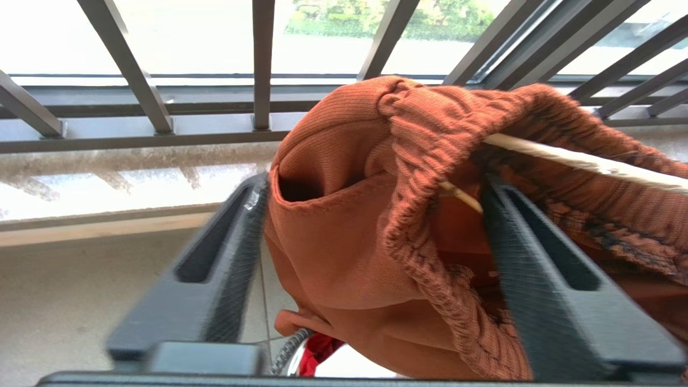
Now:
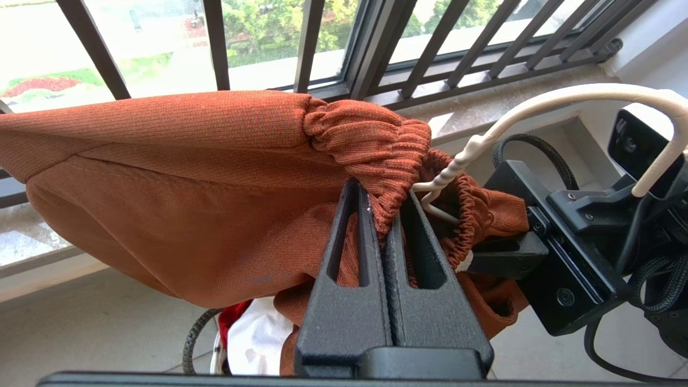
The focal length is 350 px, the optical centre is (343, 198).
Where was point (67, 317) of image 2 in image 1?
[120, 270]
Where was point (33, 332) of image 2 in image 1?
[85, 277]
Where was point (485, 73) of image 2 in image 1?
[645, 106]
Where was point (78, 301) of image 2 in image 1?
[133, 256]
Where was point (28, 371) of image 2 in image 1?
[74, 317]
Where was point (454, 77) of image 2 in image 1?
[615, 104]
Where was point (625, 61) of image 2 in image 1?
out of view
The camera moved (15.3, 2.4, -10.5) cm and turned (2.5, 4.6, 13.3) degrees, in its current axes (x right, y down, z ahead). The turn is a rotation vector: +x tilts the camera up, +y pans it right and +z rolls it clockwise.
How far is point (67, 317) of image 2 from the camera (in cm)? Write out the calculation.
In image 1: (120, 270)
Lens distortion: small
Without the rotation = (120, 270) rotated by (-2.5, -4.6, -13.3) degrees = (102, 347)
Disparity in x = 102 − 67 = 35 px
Pixels from centre = 102 − 343 = -241 px
Depth = (focal length × move right − pixels from centre × move ahead) ÷ disparity = (350 × 15.3 − (-241) × (-10.5)) ÷ 35 = (5355 − 2530.5) ÷ 35 = 2824.5 ÷ 35 = 80.7 cm
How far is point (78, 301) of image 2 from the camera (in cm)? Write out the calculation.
In image 1: (133, 256)
Lens distortion: small
Without the rotation = (133, 256) rotated by (-2.5, -4.6, -13.3) degrees = (113, 329)
Disparity in x = 113 − 78 = 35 px
Pixels from centre = 113 − 343 = -230 px
Depth = (focal length × move right − pixels from centre × move ahead) ÷ disparity = (350 × 15.3 − (-230) × (-10.5)) ÷ 35 = (5355 − 2415) ÷ 35 = 2940 ÷ 35 = 84.0 cm
